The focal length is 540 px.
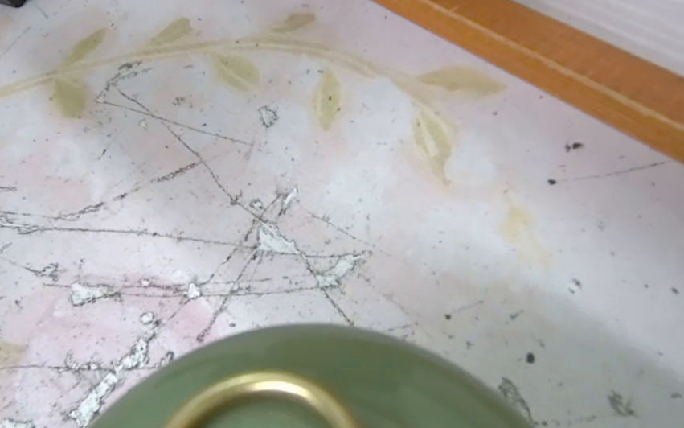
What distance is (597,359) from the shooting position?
0.143 m

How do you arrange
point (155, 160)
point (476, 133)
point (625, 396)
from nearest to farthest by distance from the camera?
point (625, 396) → point (476, 133) → point (155, 160)

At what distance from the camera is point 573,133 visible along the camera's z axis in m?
0.174

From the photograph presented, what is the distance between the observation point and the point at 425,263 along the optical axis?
0.537 ft

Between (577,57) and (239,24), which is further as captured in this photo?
(239,24)

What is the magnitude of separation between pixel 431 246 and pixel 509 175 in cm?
3.2

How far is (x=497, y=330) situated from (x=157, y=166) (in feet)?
0.433

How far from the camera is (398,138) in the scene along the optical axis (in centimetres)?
18.6

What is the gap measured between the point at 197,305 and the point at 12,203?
0.325ft

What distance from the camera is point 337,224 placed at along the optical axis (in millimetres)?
176

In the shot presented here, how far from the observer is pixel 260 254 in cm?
17.6

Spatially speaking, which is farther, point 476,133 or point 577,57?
point 476,133

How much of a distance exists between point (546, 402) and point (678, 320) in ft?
0.128

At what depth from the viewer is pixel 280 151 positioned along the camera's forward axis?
194mm

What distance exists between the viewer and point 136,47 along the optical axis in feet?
0.776

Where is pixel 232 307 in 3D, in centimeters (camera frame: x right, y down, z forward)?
(-3.5, 2.8, 16.9)

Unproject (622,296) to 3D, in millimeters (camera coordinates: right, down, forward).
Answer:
(73, 20, 149)

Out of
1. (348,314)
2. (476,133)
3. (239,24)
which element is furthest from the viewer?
(239,24)

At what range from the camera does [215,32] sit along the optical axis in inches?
9.06

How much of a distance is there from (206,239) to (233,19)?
0.325 ft

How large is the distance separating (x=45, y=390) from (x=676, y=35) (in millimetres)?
228

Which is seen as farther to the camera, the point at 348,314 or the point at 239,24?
the point at 239,24

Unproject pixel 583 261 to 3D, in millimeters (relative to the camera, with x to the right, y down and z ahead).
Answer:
(66, 12, 155)
